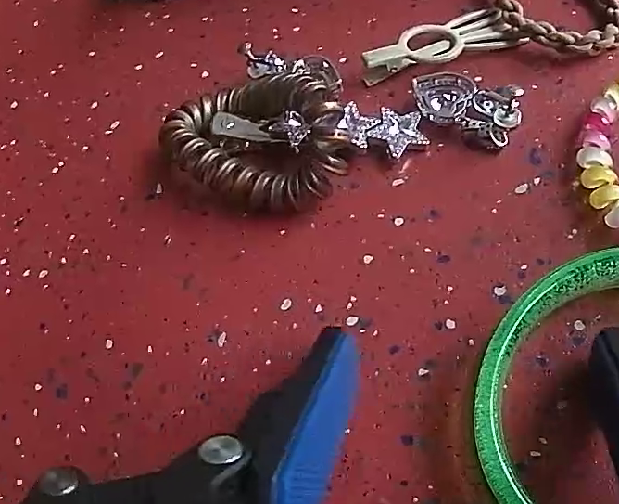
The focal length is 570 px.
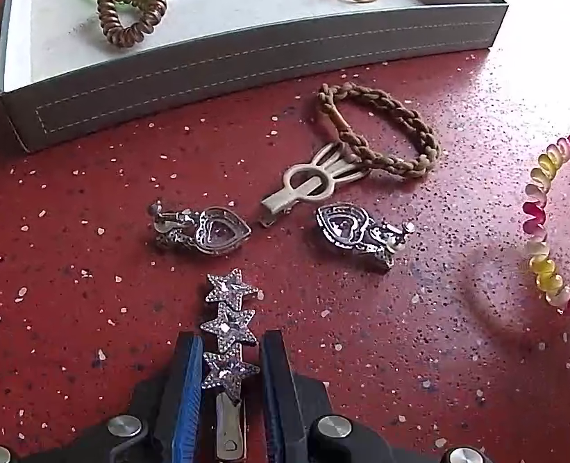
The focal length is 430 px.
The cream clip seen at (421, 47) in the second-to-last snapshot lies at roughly 17.2cm from the camera.
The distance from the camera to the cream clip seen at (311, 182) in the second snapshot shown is 16.2cm.
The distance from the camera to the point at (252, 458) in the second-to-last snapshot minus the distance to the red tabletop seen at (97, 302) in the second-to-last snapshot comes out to -7.4cm.
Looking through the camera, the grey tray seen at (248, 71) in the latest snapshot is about 18.4cm away.
